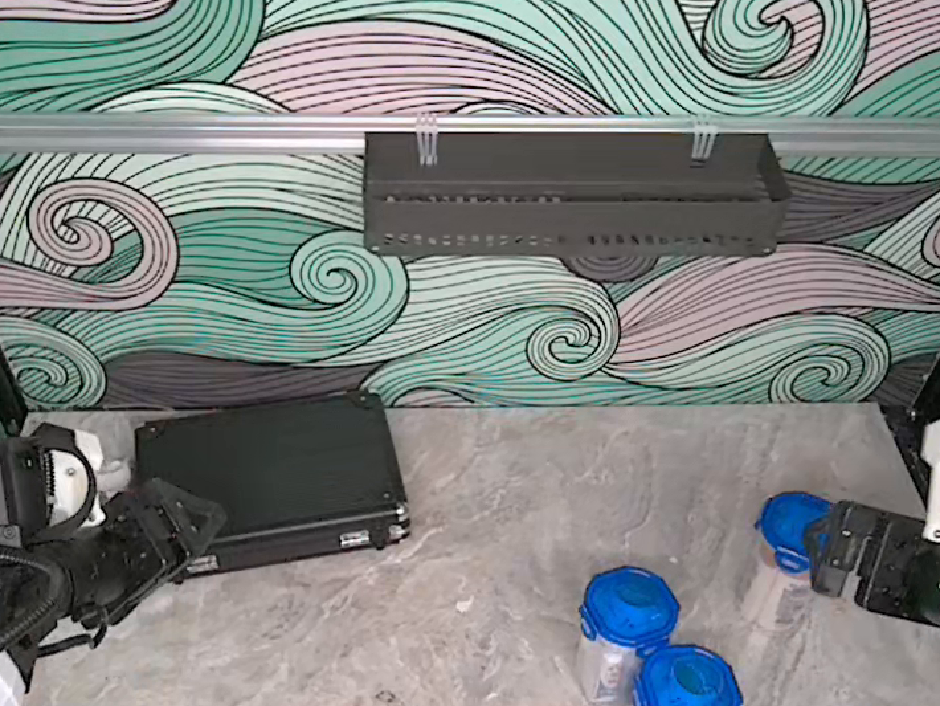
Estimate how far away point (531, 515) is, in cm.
114.0
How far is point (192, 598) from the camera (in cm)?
106.4
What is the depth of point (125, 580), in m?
0.682
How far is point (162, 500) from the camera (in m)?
0.698
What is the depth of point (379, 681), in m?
0.990
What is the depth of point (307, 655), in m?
1.013
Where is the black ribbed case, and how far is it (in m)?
(306, 477), 1.134 m
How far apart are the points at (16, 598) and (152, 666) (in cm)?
46.6
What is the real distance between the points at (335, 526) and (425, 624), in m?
0.143
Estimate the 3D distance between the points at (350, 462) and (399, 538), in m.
0.106
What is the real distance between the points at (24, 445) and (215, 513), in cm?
18.0
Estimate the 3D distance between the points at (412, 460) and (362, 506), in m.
0.156
